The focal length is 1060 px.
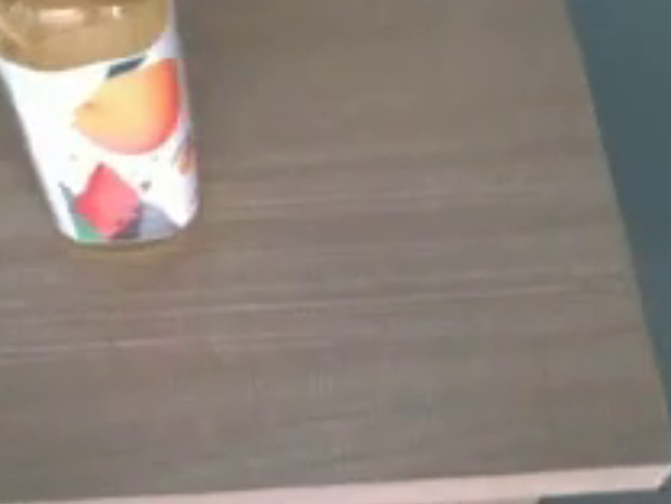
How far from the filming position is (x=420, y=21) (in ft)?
1.647

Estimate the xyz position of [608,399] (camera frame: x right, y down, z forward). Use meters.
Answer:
(0.104, 0.057, 0.420)

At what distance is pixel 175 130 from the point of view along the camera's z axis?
39.0 centimetres

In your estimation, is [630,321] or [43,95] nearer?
[43,95]

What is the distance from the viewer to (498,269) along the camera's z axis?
442 millimetres

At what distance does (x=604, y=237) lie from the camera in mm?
454

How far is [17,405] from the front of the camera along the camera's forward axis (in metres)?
0.396

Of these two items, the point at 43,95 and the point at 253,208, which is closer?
the point at 43,95

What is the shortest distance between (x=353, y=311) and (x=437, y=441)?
0.061 metres

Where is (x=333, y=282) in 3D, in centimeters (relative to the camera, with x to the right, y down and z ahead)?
(-0.1, 1.3, 43.2)

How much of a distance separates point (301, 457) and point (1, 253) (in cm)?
15.0

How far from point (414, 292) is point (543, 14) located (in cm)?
15.9

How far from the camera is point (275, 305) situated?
1.394 feet

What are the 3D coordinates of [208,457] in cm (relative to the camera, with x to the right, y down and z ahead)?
(-4.8, 7.8, 39.4)

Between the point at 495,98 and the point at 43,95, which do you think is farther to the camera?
the point at 495,98

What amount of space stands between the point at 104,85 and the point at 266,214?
4.58 inches

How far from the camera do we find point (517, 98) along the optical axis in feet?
1.590

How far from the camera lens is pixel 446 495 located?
0.415 metres

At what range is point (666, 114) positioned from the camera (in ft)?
4.378

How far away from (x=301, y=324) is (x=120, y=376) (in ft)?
0.244

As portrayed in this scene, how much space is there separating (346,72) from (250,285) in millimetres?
116
